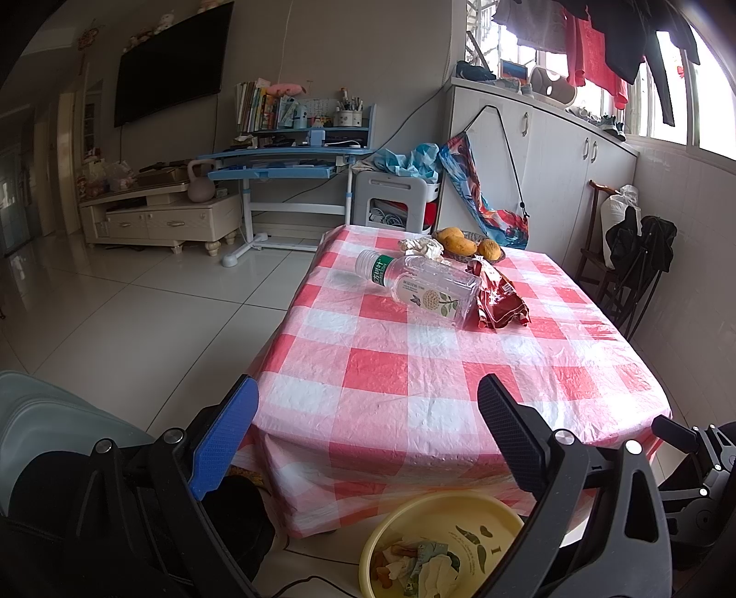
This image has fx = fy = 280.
A string stretched from the point at [312, 408] to the point at [382, 383] would measure 0.065m.
From where the picture was taken, the point at [191, 318] is about 0.961m away.
Measured from the camera, the point at [439, 511] is 0.312m away.
The range from the camera to the point at [312, 408] is 0.207m.
A string stretched from the point at [204, 328] to the point at [347, 55] would measure 1.540m.
From where the picture was taken, the point at [382, 383] is about 0.238m away.
Looking at the point at [347, 55] and the point at [204, 328], the camera sits closer to the point at [204, 328].
As far as I can tell, the point at [571, 269] is 1.334m from the camera.
